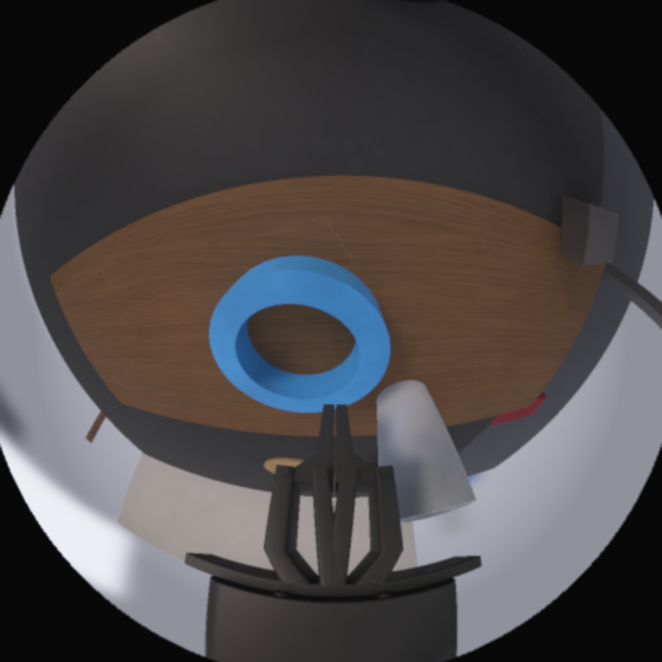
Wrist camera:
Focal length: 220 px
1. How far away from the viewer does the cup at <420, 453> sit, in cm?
About 11.3 cm
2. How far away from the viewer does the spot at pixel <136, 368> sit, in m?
About 0.177 m
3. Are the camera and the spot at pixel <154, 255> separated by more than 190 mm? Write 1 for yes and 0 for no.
0
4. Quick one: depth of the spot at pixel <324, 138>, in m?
About 0.079 m
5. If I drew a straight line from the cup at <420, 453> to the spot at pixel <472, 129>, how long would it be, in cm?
About 19.8 cm
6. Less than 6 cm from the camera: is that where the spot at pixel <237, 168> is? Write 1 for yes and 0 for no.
0
